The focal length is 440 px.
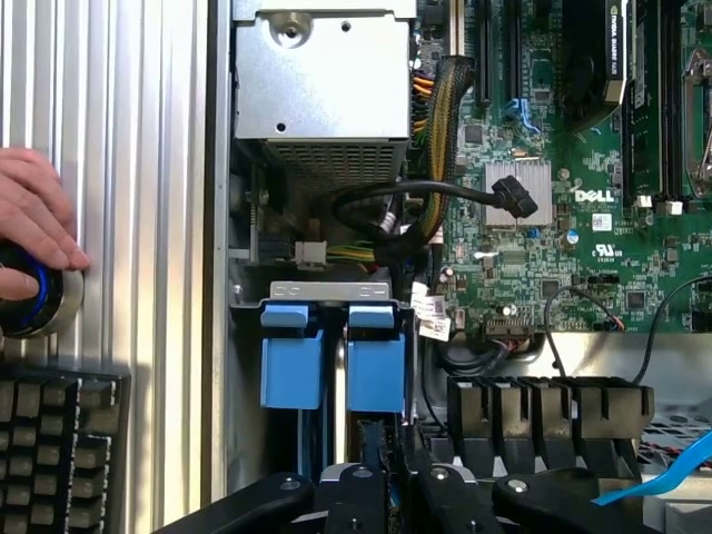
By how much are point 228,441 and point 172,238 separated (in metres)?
0.21

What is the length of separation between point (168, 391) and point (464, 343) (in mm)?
217

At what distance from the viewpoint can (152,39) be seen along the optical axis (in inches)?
13.01

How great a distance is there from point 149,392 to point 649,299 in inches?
14.16

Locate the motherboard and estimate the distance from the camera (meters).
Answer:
(579, 221), 0.296 meters

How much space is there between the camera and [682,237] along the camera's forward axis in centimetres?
29.5

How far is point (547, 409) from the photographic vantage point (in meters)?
0.22

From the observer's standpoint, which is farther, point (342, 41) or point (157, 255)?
point (157, 255)

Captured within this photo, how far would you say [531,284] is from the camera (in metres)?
0.30

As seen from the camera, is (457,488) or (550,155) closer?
(457,488)

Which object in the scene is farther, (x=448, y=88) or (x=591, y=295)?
(x=591, y=295)

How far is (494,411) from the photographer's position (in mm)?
223

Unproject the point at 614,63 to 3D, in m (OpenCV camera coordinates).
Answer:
(0.137, -0.110, 0.229)

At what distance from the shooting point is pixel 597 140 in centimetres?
29.8

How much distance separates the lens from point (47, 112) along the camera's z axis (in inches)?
12.98

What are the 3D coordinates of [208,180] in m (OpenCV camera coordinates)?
(-0.051, -0.032, 0.151)

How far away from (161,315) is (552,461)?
0.27 meters

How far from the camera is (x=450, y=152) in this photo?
0.725 feet
